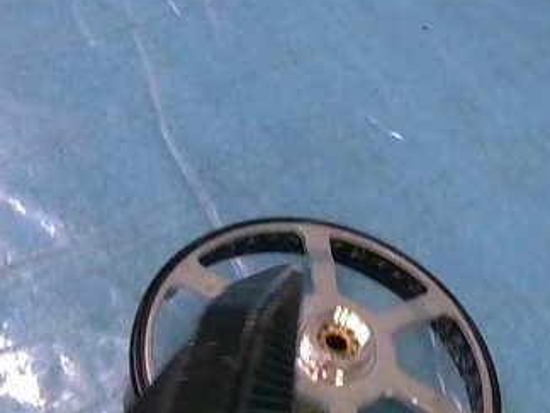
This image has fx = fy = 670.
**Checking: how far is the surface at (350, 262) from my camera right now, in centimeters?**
18.0 centimeters

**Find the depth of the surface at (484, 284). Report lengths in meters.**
0.191 meters

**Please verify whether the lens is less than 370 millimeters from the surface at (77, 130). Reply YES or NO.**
YES

